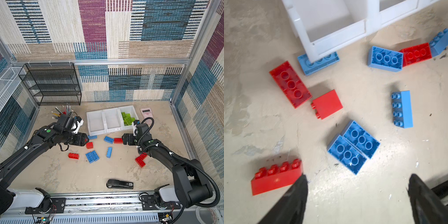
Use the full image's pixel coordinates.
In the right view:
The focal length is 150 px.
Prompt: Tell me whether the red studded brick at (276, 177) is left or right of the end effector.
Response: From the hand's current position, the red studded brick at (276, 177) is to the left.

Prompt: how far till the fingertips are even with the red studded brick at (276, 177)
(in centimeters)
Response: The approach depth from the fingertips to the red studded brick at (276, 177) is about 7.7 centimeters.

